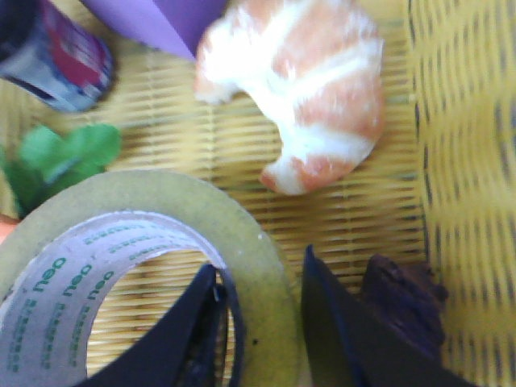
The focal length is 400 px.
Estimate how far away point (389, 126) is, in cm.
21.0
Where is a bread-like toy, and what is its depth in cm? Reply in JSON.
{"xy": [305, 89], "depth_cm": 17.7}
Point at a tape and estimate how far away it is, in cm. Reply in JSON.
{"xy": [266, 257], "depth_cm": 10.8}
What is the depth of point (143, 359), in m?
0.070
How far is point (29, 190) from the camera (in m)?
0.197
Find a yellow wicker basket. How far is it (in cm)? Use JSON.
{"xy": [468, 161], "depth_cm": 17.5}
